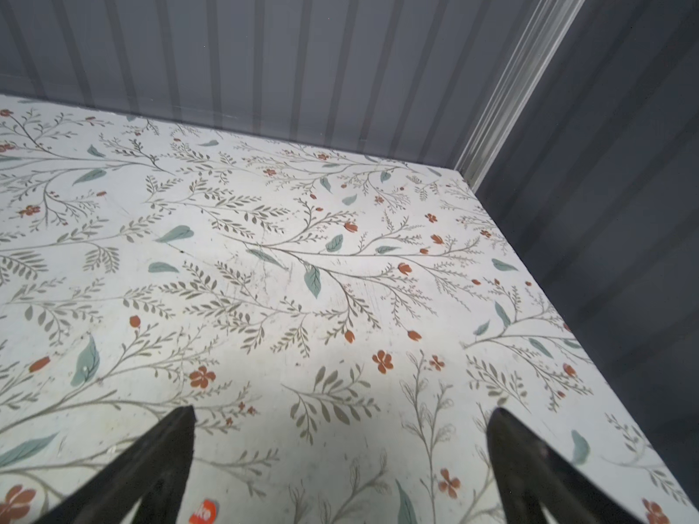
<question>Looking at this photo, what's the depth of pixel 121,79?
(1) 380 millimeters
(2) 85 millimeters
(3) 180 millimeters</question>
<answer>(1)</answer>
<question>How far do you reckon pixel 443,401 is from pixel 147,183?
(1) 331 millimeters
(2) 552 millimeters</question>
<answer>(1)</answer>
<question>Estimate the camera's range to pixel 302,365.
(1) 138 millimeters
(2) 209 millimeters</question>
<answer>(2)</answer>
<question>whats closer to the camera pixel 443,401 or pixel 262,256
(1) pixel 443,401
(2) pixel 262,256</question>
<answer>(1)</answer>
<question>From the camera's viewpoint, is pixel 316,163 closer in than pixel 147,183?
(1) No
(2) Yes</question>
<answer>(1)</answer>
<question>How far back from the lens is pixel 371,337?
(1) 240 millimeters
(2) 507 millimeters</question>
<answer>(1)</answer>
<question>What's the length of the vector from pixel 316,163 to pixel 302,365?
(1) 182 millimeters
(2) 122 millimeters
(3) 273 millimeters
(4) 408 millimeters</question>
<answer>(3)</answer>
